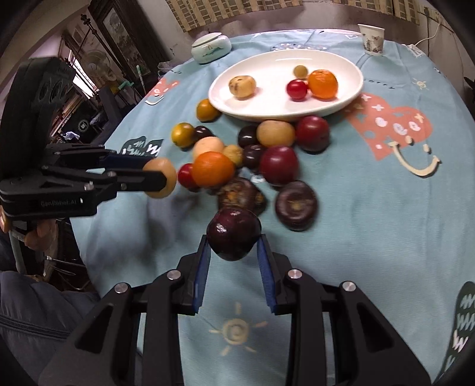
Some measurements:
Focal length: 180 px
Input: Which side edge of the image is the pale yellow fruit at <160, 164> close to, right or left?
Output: left
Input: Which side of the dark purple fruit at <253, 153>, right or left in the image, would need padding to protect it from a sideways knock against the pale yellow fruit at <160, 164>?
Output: left
